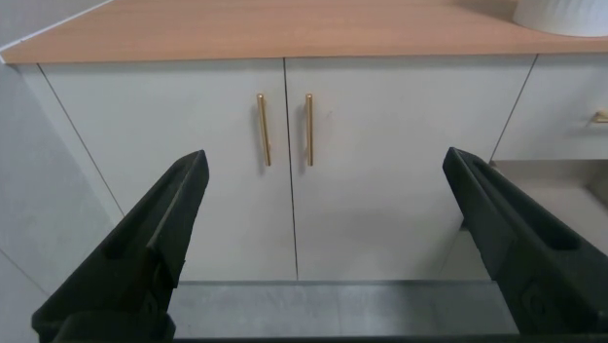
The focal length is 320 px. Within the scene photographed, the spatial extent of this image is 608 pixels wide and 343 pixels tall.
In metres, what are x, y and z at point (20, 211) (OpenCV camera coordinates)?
(-0.471, 0.067, 0.531)

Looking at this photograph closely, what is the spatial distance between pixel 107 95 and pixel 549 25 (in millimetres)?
720

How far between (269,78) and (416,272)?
2.290ft

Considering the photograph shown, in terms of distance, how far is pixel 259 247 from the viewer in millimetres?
834

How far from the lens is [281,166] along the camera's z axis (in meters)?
0.647

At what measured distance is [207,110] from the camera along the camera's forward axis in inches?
22.00

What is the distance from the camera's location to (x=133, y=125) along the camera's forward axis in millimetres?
580

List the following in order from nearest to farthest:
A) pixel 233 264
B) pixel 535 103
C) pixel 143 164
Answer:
pixel 535 103 < pixel 143 164 < pixel 233 264

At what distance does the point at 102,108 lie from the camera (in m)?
0.558

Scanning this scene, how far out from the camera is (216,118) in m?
0.570

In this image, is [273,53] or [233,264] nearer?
[273,53]

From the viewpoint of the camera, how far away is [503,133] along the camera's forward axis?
0.600m

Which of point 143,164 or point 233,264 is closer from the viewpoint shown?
point 143,164

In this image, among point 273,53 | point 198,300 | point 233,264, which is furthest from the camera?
point 198,300

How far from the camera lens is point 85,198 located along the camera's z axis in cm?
66.9

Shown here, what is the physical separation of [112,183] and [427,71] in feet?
2.139

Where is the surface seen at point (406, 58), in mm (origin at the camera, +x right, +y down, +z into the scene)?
(158, -175, 499)

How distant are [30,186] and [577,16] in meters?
0.907

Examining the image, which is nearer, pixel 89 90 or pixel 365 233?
pixel 89 90

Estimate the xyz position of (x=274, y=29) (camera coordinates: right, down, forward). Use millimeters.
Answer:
(-50, -242, 550)

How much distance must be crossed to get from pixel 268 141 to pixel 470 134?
37.7 cm

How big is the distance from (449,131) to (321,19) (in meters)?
0.316

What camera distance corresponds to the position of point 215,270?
0.901 meters
